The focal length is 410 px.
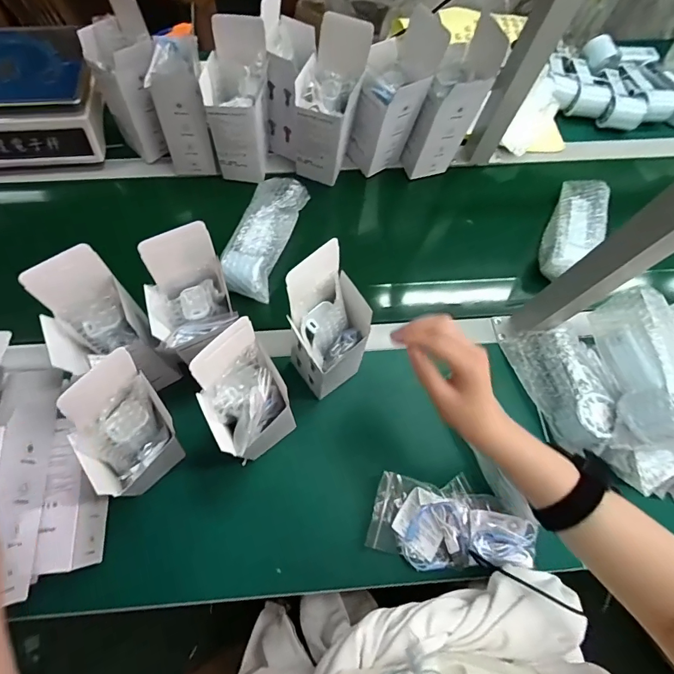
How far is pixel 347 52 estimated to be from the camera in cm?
54.4

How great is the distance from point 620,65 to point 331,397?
88.9 centimetres

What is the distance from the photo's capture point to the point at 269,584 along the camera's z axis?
510 mm

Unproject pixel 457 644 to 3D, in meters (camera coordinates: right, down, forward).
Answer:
(0.108, 0.282, 0.406)

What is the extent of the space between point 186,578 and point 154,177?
635 mm

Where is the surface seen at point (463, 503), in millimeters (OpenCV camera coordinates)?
(154, 207, 546)

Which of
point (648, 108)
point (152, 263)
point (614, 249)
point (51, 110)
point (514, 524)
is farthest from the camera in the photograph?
point (648, 108)

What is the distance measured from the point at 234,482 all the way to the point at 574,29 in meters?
1.070

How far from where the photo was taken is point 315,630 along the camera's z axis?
0.519 metres

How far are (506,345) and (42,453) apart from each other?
0.624 m

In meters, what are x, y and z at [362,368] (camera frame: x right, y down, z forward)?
(0.033, 0.043, 0.603)

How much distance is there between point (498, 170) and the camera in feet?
2.781

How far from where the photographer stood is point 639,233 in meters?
0.443

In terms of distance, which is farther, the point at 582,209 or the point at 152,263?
the point at 582,209

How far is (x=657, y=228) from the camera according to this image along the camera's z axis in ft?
1.389

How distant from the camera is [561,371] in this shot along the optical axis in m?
0.594

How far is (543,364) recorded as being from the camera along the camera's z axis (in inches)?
23.99

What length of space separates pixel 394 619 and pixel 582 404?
0.349 meters

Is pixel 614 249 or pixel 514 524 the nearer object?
pixel 614 249

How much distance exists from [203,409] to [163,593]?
0.274 metres

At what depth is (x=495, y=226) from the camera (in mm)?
904

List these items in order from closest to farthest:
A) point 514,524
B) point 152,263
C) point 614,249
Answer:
point 152,263 < point 614,249 < point 514,524
